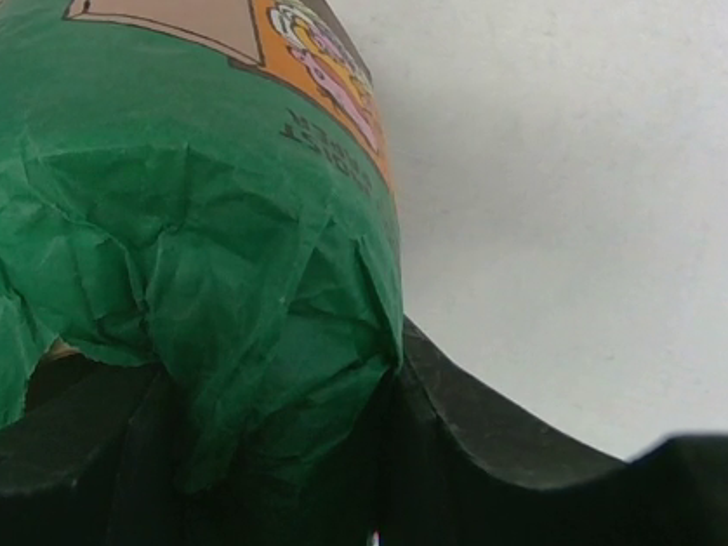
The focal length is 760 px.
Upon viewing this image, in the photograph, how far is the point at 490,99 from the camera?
0.875 feet

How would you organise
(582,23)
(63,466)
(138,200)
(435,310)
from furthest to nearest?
(435,310), (582,23), (138,200), (63,466)

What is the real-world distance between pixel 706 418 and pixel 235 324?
0.938 ft

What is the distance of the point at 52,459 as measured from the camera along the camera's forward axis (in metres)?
0.070

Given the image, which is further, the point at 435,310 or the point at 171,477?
the point at 435,310

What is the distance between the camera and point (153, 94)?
0.319ft

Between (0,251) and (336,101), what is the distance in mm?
57

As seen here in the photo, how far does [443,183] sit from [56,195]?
7.71 inches

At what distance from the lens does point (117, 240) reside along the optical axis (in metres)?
0.094

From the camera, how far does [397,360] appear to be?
10.7 centimetres

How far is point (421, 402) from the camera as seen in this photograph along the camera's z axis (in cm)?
9.4

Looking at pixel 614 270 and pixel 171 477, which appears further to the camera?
pixel 614 270

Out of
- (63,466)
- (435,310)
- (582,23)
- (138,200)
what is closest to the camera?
(63,466)

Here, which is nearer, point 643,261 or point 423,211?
point 423,211

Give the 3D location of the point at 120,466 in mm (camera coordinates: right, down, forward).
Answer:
(-24, 19, 73)

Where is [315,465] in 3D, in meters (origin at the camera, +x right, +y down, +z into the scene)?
(-0.007, 0.026, 0.106)

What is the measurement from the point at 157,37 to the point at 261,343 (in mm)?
50

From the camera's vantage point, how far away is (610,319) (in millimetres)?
305

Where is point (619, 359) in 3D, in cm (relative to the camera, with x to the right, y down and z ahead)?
(10.1, 3.4, 31.2)

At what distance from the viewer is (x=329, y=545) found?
111mm

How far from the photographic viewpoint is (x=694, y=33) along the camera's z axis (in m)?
0.275

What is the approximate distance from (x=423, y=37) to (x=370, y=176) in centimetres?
15.6
